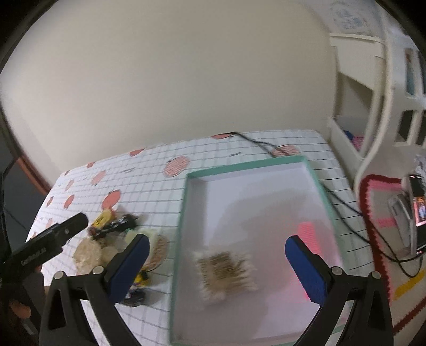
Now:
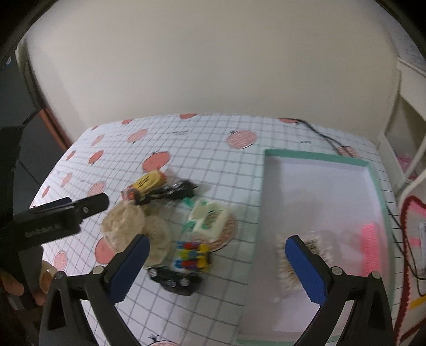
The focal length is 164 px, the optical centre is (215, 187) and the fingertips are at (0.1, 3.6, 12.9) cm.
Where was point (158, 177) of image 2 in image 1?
[109, 215]
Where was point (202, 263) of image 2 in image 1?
[138, 280]
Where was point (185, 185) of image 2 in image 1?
[127, 218]
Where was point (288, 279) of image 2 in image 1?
[205, 290]
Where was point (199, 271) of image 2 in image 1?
[140, 287]
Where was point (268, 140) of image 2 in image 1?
[199, 162]
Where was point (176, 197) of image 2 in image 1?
[122, 229]
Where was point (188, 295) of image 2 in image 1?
[134, 307]
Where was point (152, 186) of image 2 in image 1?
[105, 223]
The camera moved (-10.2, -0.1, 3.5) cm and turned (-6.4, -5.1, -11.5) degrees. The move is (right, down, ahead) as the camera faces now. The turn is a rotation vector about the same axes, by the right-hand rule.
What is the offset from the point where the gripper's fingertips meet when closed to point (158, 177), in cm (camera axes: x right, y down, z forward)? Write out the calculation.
Same point in image 1: (109, 215)
Lens distortion: too large to triangulate
Depth by eye ≈ 28.6 cm
Right of the camera ≈ -10.5 cm
Down from the camera ≈ -1.8 cm
From the fingertips = (right, down, depth) − fingertips = (-10.5, -1.8, 28.6) − (0.1, 3.6, 12.9) = (-10.6, -5.4, 15.7) cm
Between the fingers? no
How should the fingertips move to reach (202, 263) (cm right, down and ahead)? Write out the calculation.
Same point in image 1: (138, 280)
Lens distortion: too large to triangulate
Depth by eye ≈ 17.7 cm
Right of the camera ≈ -1.6 cm
Down from the camera ≈ 8.8 cm
From the fingertips = (right, down, depth) − fingertips = (-1.6, 8.8, 17.7) − (0.1, 3.6, 12.9) = (-1.7, 5.2, 4.8) cm
Between the fingers? no
